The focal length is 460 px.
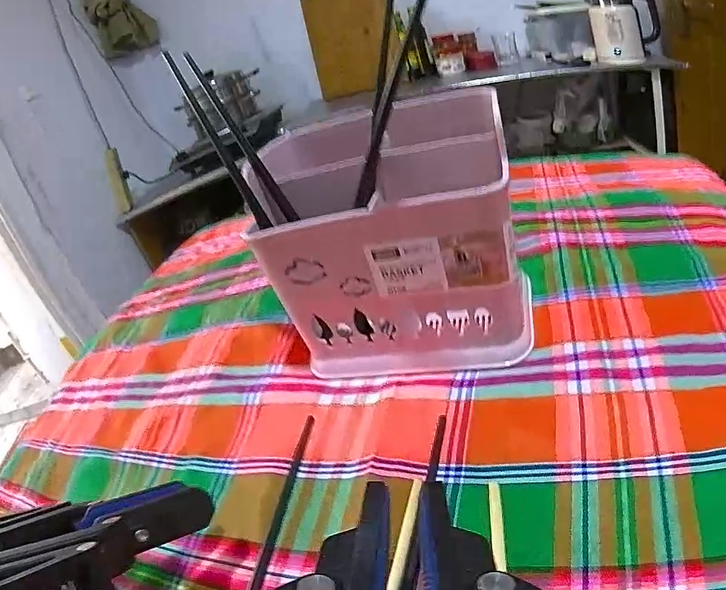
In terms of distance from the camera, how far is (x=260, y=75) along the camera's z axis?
1.595 m

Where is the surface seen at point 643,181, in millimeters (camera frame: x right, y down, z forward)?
(276, -128, 390)

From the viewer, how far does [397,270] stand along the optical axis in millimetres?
238

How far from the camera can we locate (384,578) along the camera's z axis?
75mm

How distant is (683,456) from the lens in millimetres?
160

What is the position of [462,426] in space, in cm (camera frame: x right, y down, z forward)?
(5.1, 6.7, 22.6)

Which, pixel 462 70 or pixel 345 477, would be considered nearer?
pixel 345 477

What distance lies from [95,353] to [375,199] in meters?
0.403

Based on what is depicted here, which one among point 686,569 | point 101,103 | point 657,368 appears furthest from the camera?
point 101,103

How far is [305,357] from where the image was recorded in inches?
12.77

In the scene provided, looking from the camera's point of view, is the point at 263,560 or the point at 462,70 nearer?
the point at 263,560

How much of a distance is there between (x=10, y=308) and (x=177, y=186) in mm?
1142

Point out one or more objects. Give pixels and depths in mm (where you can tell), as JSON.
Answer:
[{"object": "black chopstick", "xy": [437, 448], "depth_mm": 218}, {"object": "pink divided utensil holder", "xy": [404, 256], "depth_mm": 231}, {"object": "wooden chopstick", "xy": [413, 504]}]

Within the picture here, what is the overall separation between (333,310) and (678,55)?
4.755ft

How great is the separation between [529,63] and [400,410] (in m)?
1.408

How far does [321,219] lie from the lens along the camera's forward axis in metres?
0.230

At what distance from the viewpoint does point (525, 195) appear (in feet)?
1.436

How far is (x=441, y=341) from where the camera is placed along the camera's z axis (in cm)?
26.2
